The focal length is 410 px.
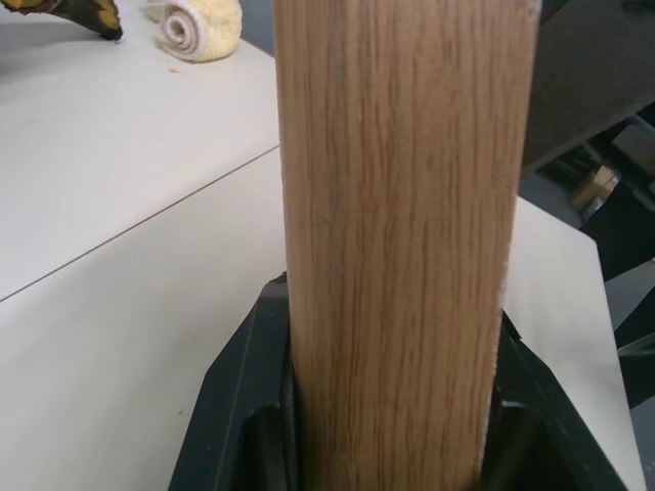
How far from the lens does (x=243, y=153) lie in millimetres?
388

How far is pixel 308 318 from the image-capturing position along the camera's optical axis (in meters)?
0.058

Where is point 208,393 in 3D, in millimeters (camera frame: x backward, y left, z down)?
(-61, 18, 22)

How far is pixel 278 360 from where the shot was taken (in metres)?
0.064

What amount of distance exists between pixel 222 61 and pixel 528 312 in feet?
1.540

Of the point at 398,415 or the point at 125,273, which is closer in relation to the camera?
the point at 398,415

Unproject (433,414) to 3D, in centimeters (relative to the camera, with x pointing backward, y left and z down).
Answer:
(-5.7, -1.5, 2.4)

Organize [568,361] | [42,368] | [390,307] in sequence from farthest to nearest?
[568,361], [42,368], [390,307]

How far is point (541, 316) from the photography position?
0.367 m

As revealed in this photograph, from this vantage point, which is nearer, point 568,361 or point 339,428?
point 339,428

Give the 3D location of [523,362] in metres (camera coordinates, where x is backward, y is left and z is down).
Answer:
(-0.068, -0.033, 0.020)

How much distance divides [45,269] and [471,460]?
0.248 metres

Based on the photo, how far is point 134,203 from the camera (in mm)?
292

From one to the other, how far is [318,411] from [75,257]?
0.771 feet

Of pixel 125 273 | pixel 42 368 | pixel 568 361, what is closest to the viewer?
pixel 42 368

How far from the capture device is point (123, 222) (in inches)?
10.79

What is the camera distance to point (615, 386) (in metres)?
0.333

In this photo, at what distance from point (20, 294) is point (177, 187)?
5.33 inches

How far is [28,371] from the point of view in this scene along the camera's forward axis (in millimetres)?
187

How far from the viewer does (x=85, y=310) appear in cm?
21.9

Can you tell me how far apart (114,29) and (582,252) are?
2.017 feet

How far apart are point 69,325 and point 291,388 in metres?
0.195
